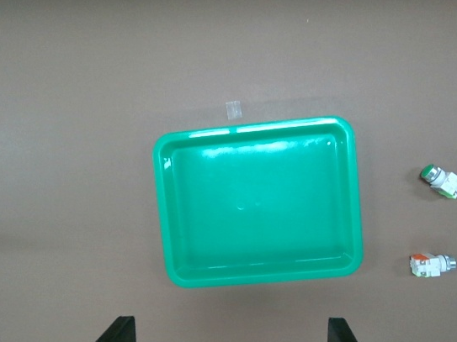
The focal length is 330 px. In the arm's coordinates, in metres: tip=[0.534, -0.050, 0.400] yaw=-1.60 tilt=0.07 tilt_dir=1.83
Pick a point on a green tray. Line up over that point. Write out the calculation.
Green tray: at (260, 203)
Going straight down, the gripper lands at: (263, 212)
Gap right in the image ≈ -0.005 m
Gap up in the image ≈ 0.015 m
Image right, in the arm's axes = (cos(yaw), sin(yaw)) = (cos(-1.60), sin(-1.60)) = (-0.029, -1.000)
Image up, in the arm's axes = (-sin(yaw), cos(yaw)) = (1.000, -0.029)
Move = gap right × image right + gap up × image up = -0.005 × (-0.029, -1.000) + 0.015 × (1.000, -0.029) = (0.015, 0.005) m
Target = tip + move = (0.534, -0.050) + (0.015, 0.005) = (0.549, -0.045) m
Length of the move = √(0.015² + 0.005²) = 0.016 m
Lined up before the move (within 0.02 m)? 0.016 < 0.02, so yes
